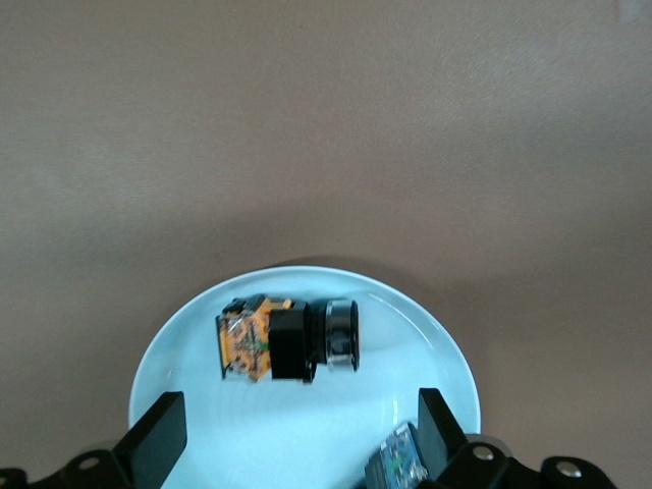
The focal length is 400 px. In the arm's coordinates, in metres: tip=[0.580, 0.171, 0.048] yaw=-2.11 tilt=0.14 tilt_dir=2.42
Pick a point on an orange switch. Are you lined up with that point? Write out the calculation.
Orange switch: pixel (286, 339)
Spot straight below the gripper: (308, 369)
Offset right in the image ≈ -0.009 m
Offset up in the image ≈ 0.015 m
Image right, in the arm's axes = (cos(yaw), sin(yaw)) = (cos(-2.11), sin(-2.11)) = (-0.513, -0.858)
Image up, in the arm's axes = (-sin(yaw), cos(yaw)) = (0.858, -0.513)
Move = offset right · image right + offset up · image up = -0.009 · (-0.513, -0.858) + 0.015 · (0.858, -0.513) = (0.017, 0.000) m
Target = tip + move = (0.580, 0.171) + (0.017, 0.000) = (0.597, 0.171) m
Distance to move = √(0.017² + 0.000²) = 0.017 m
Lined up (within 0.02 m)? 0.017 < 0.02, so yes
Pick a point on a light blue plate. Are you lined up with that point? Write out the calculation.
Light blue plate: pixel (336, 437)
Spot straight below the gripper: (308, 369)
Offset right in the image ≈ 0.012 m
Offset up in the image ≈ -0.061 m
Image right, in the arm's axes = (cos(yaw), sin(yaw)) = (cos(-2.11), sin(-2.11)) = (-0.513, -0.858)
Image up, in the arm's axes = (-sin(yaw), cos(yaw)) = (0.858, -0.513)
Move = offset right · image right + offset up · image up = 0.012 · (-0.513, -0.858) + (-0.061) · (0.858, -0.513) = (-0.058, 0.021) m
Target = tip + move = (0.580, 0.171) + (-0.058, 0.021) = (0.522, 0.192) m
Distance to move = √((-0.058)² + 0.021²) = 0.062 m
Lined up (within 0.02 m)? 0.062 ≥ 0.02, so no
